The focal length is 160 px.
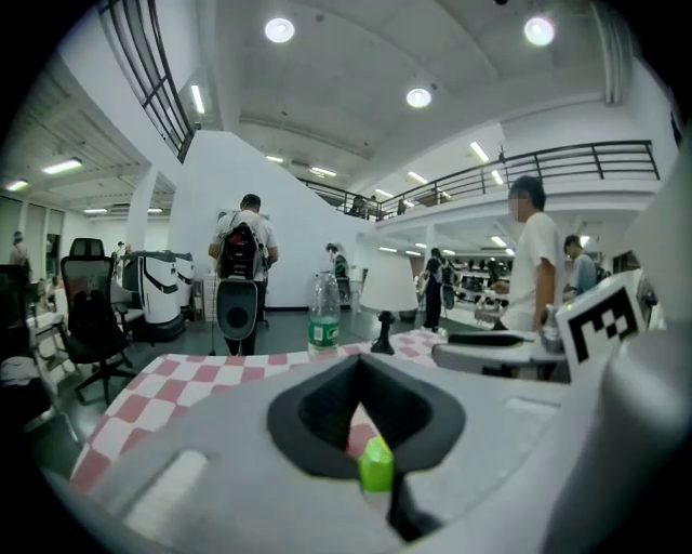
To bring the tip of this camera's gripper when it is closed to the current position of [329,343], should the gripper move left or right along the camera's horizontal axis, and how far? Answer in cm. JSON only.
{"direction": "left", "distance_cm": 7.6}

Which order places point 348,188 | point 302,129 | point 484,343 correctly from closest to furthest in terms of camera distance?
point 484,343 < point 302,129 < point 348,188

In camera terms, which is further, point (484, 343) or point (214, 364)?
point (214, 364)

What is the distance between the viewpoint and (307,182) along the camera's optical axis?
427.7cm

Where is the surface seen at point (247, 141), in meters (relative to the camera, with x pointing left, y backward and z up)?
(4.009, -4.372, 4.995)

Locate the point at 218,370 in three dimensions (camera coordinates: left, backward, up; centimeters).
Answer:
(37.0, -32.9, -26.1)

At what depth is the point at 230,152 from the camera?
2.087m

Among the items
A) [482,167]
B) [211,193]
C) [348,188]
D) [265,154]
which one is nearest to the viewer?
[211,193]

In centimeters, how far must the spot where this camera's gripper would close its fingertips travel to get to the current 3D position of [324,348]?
34.7

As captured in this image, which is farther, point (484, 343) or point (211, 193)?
point (211, 193)

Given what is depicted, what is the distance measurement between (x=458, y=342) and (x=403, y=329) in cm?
269.9

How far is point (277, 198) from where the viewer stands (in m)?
2.650

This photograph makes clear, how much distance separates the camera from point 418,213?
3.898m

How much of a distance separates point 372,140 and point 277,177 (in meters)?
4.193

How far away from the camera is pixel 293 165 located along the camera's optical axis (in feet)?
18.760

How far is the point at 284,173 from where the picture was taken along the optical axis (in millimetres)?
2671

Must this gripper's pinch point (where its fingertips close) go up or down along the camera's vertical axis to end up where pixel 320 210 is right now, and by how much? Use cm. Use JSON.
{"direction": "up", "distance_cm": 137.9}

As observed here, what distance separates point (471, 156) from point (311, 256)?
5.957 m

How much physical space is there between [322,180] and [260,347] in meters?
7.359

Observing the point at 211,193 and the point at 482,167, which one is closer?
the point at 211,193

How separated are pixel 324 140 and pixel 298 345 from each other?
20.620ft

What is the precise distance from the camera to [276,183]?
2.610 m

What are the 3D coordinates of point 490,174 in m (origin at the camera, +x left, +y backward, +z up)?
(-3.088, -2.704, 2.289)

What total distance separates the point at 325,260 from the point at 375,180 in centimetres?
434.2

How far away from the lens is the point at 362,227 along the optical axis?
5378 mm

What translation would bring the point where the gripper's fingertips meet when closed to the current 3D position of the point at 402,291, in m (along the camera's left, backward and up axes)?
(-0.143, -0.388, 0.001)

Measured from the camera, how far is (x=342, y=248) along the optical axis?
11.508 feet
